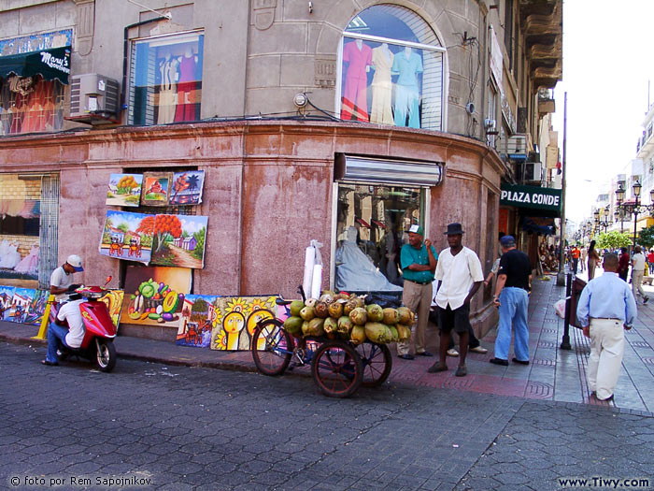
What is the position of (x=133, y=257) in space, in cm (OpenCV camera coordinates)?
(-362, 23, 1070)

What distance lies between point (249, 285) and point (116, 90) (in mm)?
4812

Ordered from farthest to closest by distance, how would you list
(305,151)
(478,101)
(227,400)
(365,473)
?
1. (478,101)
2. (305,151)
3. (227,400)
4. (365,473)

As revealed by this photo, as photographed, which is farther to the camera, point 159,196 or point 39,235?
point 39,235

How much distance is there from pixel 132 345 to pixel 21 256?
4.85 meters

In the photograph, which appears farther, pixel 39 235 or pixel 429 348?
pixel 39 235

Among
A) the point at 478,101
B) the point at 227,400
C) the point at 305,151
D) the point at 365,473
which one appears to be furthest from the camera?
the point at 478,101

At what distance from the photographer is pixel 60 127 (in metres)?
12.5

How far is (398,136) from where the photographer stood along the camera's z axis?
9.77 metres

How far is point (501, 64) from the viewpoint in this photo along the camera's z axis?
48.1 feet

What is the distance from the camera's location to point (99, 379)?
7.55 meters

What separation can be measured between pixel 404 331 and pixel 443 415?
1.12m

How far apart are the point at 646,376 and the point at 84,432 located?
7.34 meters

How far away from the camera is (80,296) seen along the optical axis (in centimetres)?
841

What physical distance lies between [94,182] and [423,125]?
21.3ft

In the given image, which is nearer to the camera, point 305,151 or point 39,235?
point 305,151

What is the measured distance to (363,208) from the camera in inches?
399

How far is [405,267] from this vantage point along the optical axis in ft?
29.6

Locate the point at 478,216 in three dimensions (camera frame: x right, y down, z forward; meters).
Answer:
(2.98, -0.57, 11.23)

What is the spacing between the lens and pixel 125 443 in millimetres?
4961

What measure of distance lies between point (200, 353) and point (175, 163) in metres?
3.58

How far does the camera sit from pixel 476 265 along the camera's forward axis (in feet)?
26.1

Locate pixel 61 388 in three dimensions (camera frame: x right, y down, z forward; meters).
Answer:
(-3.24, 1.74, 6.97)
